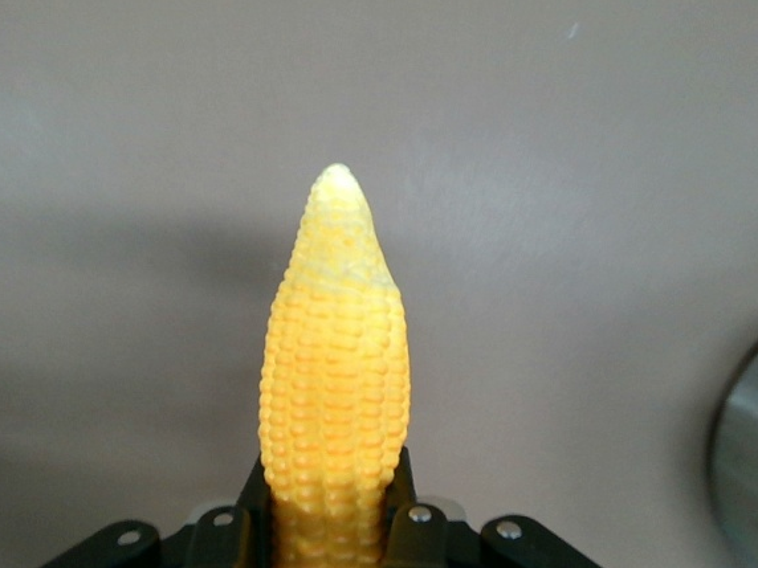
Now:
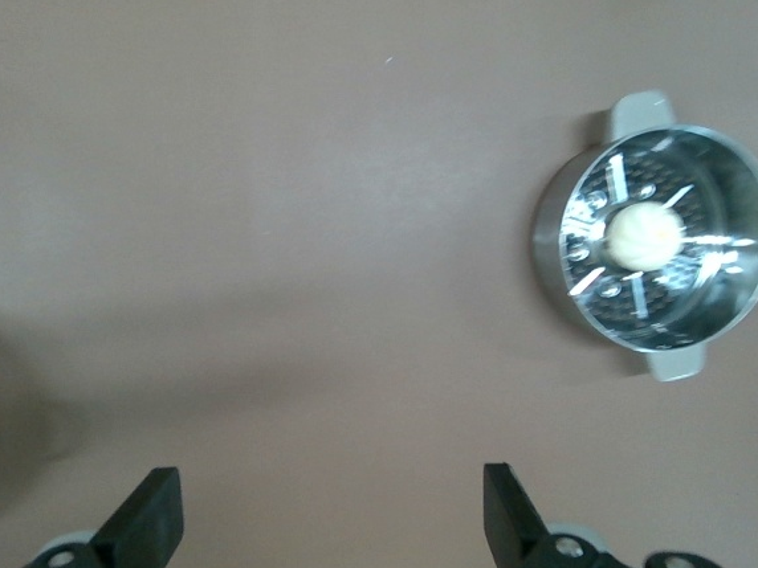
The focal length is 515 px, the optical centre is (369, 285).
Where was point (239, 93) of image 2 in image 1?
[286, 8]
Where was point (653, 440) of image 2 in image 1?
out of view
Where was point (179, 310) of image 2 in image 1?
[81, 350]
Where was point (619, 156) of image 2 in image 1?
out of view
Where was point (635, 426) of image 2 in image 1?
out of view
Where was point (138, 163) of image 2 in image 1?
[78, 82]
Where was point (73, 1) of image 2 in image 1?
out of view
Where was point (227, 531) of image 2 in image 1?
out of view
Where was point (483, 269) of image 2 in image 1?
[614, 434]
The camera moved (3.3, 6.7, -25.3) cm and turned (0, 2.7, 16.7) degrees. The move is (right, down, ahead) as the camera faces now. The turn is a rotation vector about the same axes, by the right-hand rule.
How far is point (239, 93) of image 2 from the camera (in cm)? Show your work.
Same point in image 1: (286, 8)
Lens distortion: small
Without the rotation = (286, 8) rotated by (0, -2.7, -16.7) degrees = (184, 44)
Disparity in x = 184 - 239 = -55 px
Pixels from centre = 184 - 369 = -185 px
Depth = (focal length * move right - pixels from centre * move ahead) / disparity = (515 * 3.3 - (-185) * (-25.3)) / (-55) = (1699.5 - 4680.5) / (-55) = -2981 / (-55) = 54.2 cm
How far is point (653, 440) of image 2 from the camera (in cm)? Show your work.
Same point in image 1: out of view, so can't triangulate
Estimated depth: about 62.6 cm
